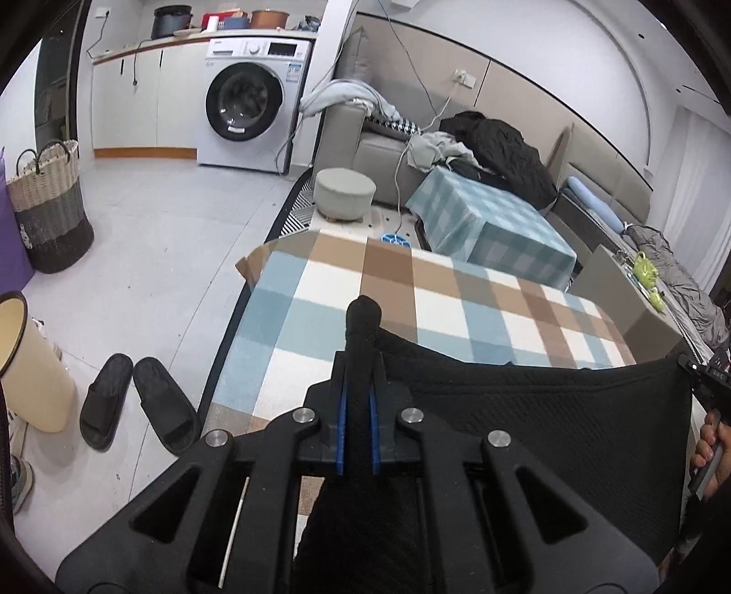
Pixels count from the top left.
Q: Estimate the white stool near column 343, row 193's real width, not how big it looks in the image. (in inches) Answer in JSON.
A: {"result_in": 12.5}
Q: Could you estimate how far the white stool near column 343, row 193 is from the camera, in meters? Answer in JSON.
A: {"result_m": 1.376}
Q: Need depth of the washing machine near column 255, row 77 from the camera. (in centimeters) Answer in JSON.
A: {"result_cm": 138.9}
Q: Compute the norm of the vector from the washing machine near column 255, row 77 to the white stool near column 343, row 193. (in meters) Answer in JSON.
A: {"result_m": 1.090}
